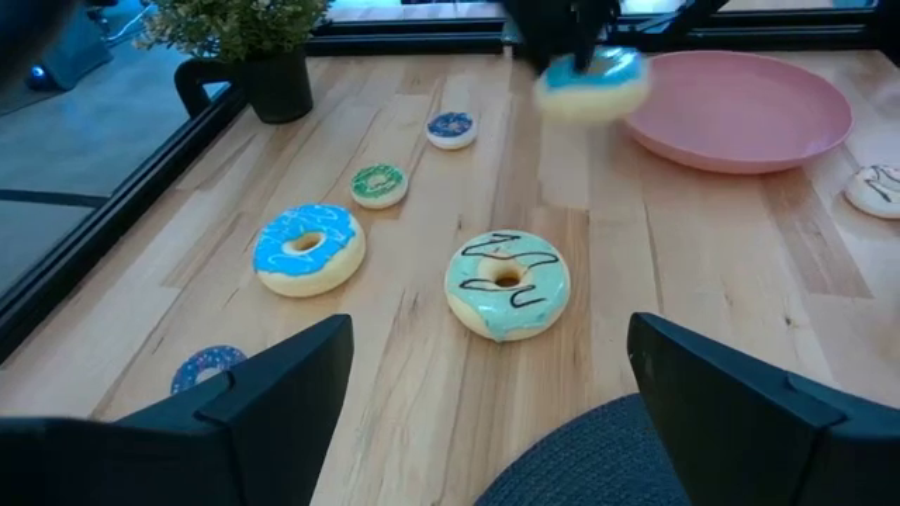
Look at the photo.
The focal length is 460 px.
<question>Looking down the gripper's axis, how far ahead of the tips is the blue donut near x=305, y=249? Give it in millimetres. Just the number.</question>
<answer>234</answer>
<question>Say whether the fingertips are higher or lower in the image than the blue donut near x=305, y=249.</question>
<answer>lower</answer>
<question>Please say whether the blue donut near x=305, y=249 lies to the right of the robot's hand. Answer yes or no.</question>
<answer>no</answer>
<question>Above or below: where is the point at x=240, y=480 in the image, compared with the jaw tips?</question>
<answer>below</answer>
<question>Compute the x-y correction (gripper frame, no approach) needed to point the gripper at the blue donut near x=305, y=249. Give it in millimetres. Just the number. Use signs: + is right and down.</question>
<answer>-124, 58</answer>
